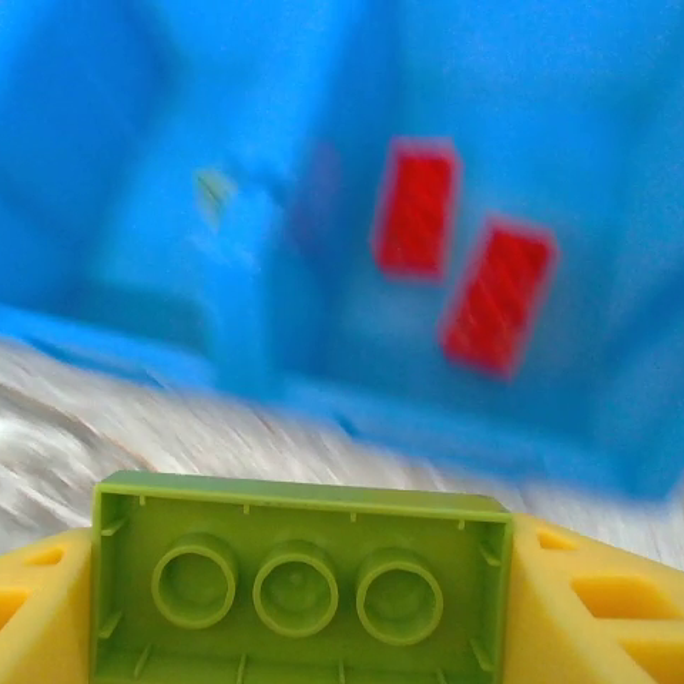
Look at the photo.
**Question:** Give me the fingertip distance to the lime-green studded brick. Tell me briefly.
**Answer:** About 0.013 m.

